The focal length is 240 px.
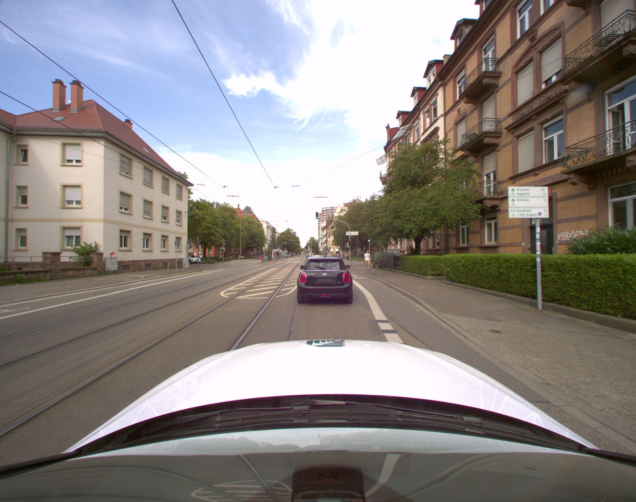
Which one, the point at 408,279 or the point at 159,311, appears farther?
the point at 408,279

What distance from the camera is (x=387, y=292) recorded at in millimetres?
9330

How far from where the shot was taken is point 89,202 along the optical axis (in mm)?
17198

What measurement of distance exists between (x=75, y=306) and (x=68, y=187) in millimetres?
15681

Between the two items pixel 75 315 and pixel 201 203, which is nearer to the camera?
pixel 75 315

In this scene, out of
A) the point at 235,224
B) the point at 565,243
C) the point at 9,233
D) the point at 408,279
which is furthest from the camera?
the point at 235,224

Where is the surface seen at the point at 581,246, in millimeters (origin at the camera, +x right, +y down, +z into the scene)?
(9194, -100, 8431)

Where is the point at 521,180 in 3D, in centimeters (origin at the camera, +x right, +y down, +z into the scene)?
(1055, -362, 1260)

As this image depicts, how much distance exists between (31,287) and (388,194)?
1880 cm

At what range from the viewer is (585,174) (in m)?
9.38

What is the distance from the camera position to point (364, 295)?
8.48 meters

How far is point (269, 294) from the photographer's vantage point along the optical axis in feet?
30.2

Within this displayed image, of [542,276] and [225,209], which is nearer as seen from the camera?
[542,276]

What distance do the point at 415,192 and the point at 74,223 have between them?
2350cm

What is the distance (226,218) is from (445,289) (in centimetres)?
5690

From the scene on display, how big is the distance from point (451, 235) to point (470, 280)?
11.3 m

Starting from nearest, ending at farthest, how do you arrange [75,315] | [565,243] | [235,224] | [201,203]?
1. [75,315]
2. [565,243]
3. [201,203]
4. [235,224]

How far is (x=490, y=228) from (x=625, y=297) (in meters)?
12.7

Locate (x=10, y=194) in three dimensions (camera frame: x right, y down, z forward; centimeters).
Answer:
(-2183, -383, 1663)

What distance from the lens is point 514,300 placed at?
6.66 meters

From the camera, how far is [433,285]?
33.4 ft

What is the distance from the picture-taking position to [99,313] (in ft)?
21.4

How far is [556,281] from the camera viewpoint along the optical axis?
17.8ft
